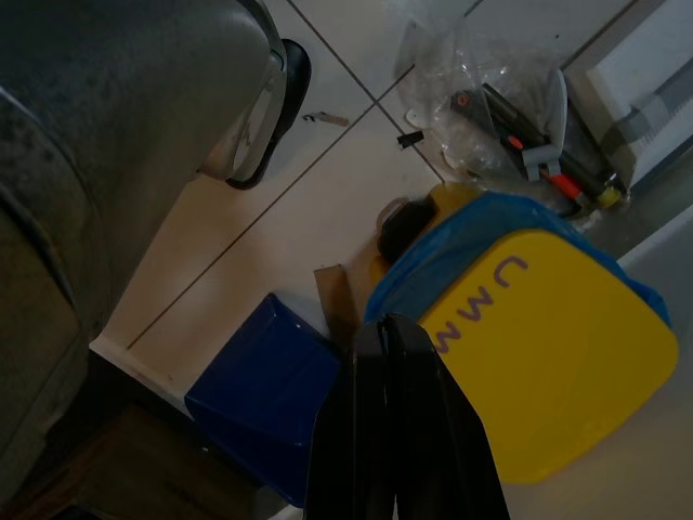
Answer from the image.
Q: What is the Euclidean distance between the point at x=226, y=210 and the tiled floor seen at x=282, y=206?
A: 8.4 centimeters
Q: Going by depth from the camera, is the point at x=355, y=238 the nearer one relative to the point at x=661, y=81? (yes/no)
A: no
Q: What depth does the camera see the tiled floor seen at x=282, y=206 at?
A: 66.8 centimeters
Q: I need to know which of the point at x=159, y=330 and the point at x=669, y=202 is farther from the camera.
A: the point at x=159, y=330
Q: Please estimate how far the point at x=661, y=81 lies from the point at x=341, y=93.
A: 38.8 centimeters
